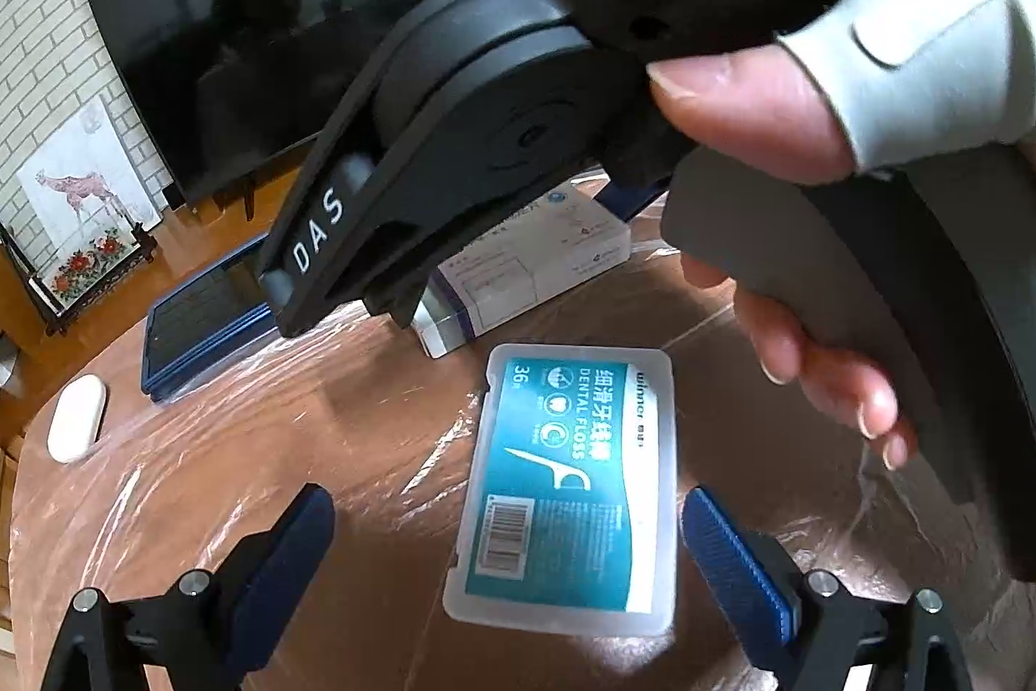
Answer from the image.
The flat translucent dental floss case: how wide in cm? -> Close to 5.2cm.
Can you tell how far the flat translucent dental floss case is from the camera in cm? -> Maybe 10.5cm.
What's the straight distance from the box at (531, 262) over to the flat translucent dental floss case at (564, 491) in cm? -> About 9.4cm, straight-line.
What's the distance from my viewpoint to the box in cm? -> About 16.6cm.
